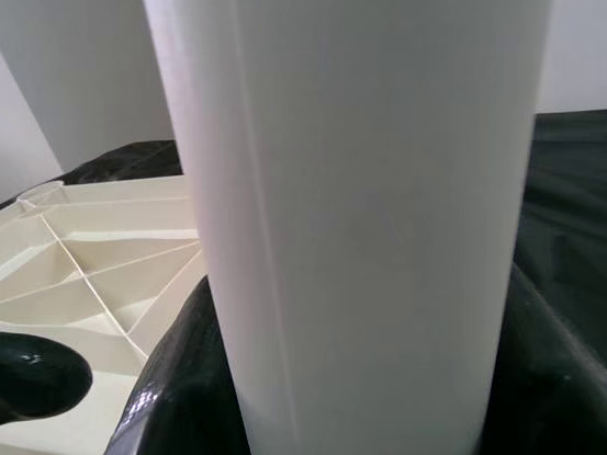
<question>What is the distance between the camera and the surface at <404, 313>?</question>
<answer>2.1 inches</answer>
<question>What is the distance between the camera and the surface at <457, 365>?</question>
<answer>2.2 inches</answer>
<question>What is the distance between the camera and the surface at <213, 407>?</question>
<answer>2.3 inches</answer>
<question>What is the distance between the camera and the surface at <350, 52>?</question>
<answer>1.7 inches</answer>
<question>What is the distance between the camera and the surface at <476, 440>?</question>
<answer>2.4 inches</answer>
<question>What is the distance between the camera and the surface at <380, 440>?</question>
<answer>2.2 inches</answer>
